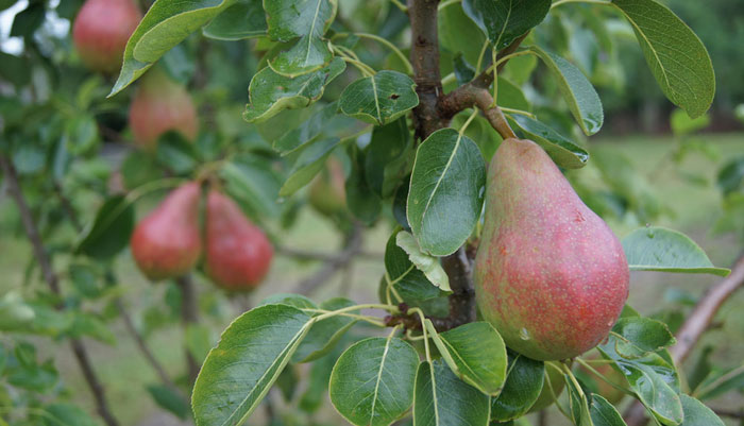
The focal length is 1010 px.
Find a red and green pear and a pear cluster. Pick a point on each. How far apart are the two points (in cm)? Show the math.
Red and green pear: at (545, 259), depth ~ 43.6 cm
Pear cluster: at (187, 240), depth ~ 86.6 cm
Offset in the image plane ~ 23.2 cm
Depth offset = 86.6 - 43.6 = 43.0 cm
Total distance = sqrt(offset in the image plane**2 + depth offset**2) = sqrt(23.2**2 + 43.0**2) = 48.9 cm
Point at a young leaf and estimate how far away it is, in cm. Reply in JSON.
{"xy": [445, 191], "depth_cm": 46.3}
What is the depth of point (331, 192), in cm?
116.8
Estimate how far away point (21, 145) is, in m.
0.93
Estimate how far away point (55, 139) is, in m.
0.92
